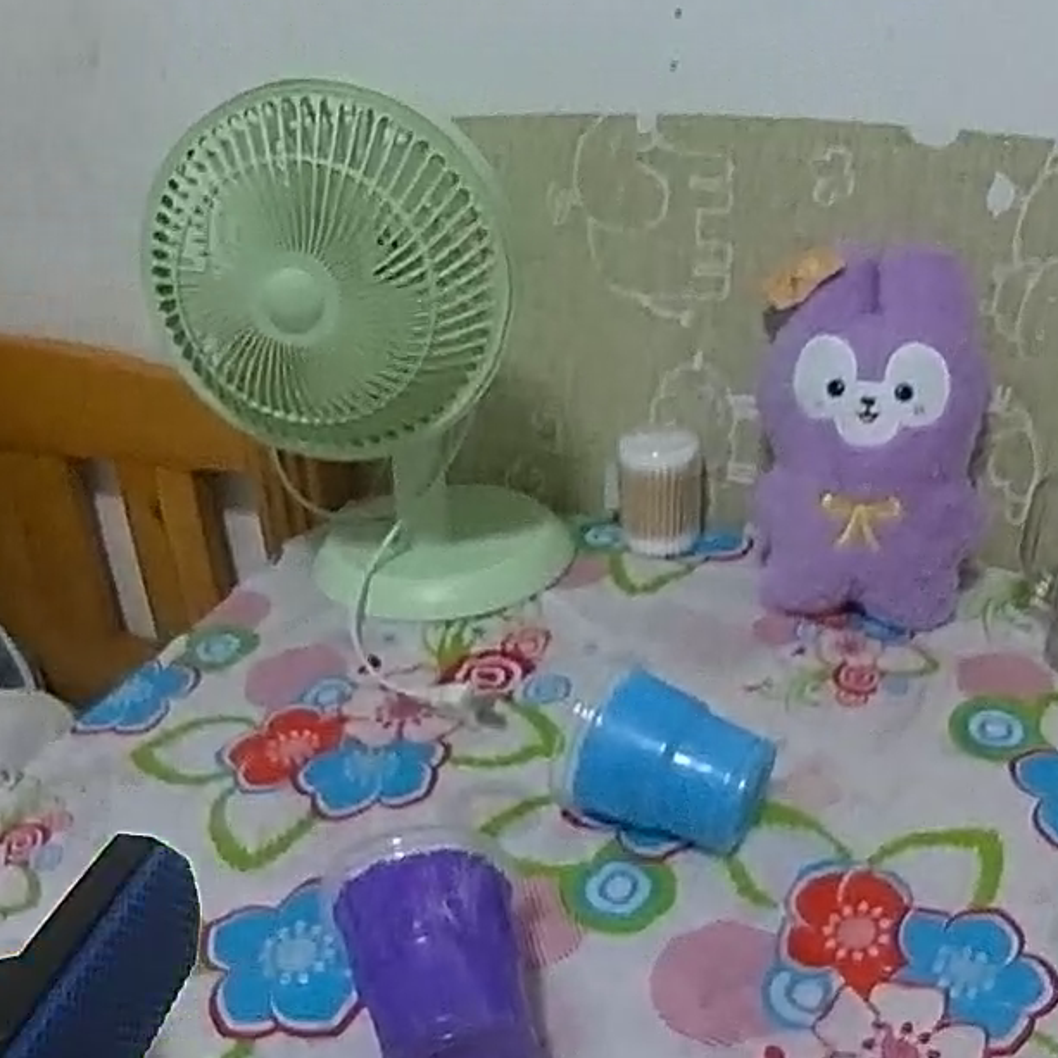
So that the arms' paths don't cross, which object should the left-hand arm in the image handle, the purple plush rabbit at (877, 365) or the pale green desk fan at (320, 232)?
=> the pale green desk fan
Seen from the reverse side of a transparent slide of this photo, which side of the pale green desk fan at (320, 232) is the purple plush rabbit at (877, 365) on: right or left?
=> left
